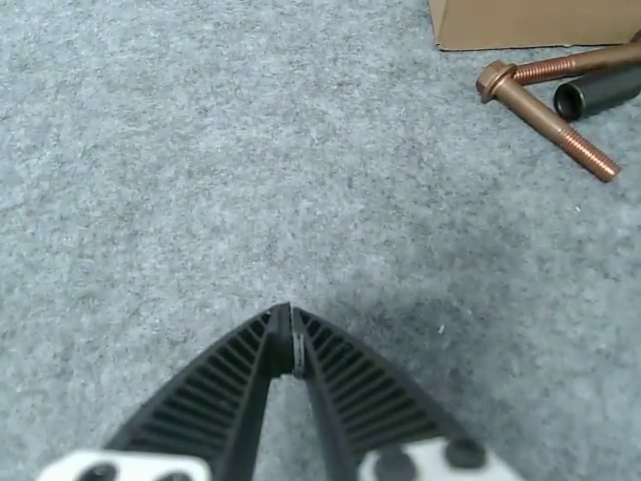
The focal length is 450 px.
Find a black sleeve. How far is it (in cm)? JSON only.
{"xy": [596, 92], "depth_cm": 20.2}
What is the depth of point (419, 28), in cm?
24.9
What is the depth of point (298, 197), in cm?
20.2
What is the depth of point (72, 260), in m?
0.192
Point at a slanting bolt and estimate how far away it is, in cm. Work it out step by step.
Location: (546, 120)
Opposite edges: (482, 72), (608, 156)
Apparent span = sqrt((608 - 482)^2 + (156 - 72)^2) = 151 px
Real span ≈ 6.7 cm
Depth = focal length * real span / apparent span = 450 * 6.7 / 151 = 20.0 cm
